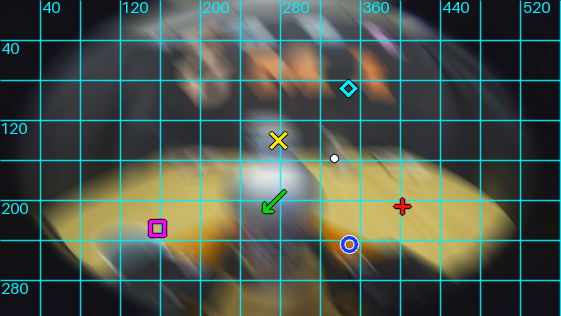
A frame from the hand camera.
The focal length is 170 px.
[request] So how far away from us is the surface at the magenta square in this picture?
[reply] It's 22.7 cm away.
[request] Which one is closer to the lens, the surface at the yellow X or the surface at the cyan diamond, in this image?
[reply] The surface at the yellow X, it seems.
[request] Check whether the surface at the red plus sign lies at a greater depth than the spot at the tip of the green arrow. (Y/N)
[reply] Y
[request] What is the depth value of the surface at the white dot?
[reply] The surface at the white dot sits about 56.7 cm away.
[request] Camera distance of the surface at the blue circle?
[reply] The depth is 9.9 cm.
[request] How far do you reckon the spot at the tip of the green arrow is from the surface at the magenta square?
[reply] About 27.8 cm, straight-line.
